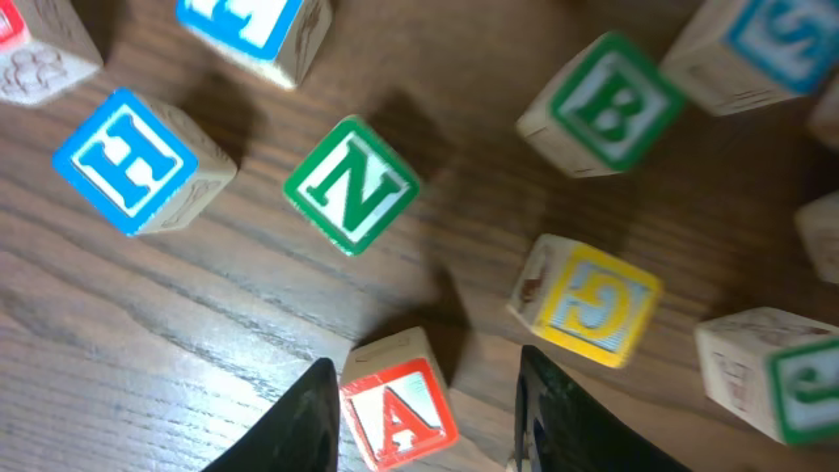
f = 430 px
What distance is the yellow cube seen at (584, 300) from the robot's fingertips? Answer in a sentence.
From the fingertips, the distance to the yellow cube seen at (584, 300) comes to 6.0 cm.
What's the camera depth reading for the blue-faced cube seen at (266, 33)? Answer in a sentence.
The camera is separated from the blue-faced cube seen at (266, 33) by 11.5 cm.
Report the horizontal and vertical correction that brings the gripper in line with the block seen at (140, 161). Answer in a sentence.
To center the block seen at (140, 161) on the tool axis, the gripper moves 7.6 cm left and 4.1 cm up.
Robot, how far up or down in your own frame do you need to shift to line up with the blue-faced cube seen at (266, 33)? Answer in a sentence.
The up/down move of the end effector in its own frame that lines it up with the blue-faced cube seen at (266, 33) is 7.3 cm up.
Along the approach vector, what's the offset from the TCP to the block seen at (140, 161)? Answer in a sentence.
The axial distance from the jaws to the block seen at (140, 161) is 4.2 cm.
